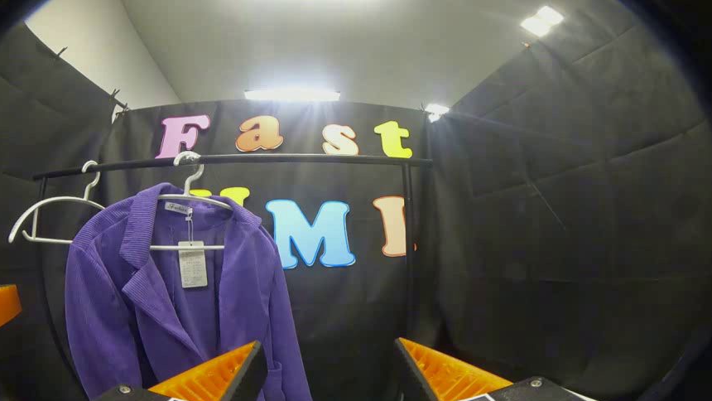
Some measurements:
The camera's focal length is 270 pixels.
nearer to lens (the black rail seen at [228, 158] / the purple corduroy jacket seen at [170, 309]) = purple corduroy jacket
closer to camera (point [204, 93] vs point [411, 380]) = point [411, 380]
point [243, 175] distance to camera (inches) = 41.5
estimated depth of point [531, 212] (inches) = 27.2
line length point [243, 175] to the purple corduroy jacket seen at [170, 309] (inches) = 33.3
closest between point [351, 45] and point [307, 242] = point [307, 242]
point [203, 215] depth value (inches) = 16.8
true distance point [307, 242] to the black rail seen at [228, 158] (inches) = 24.5
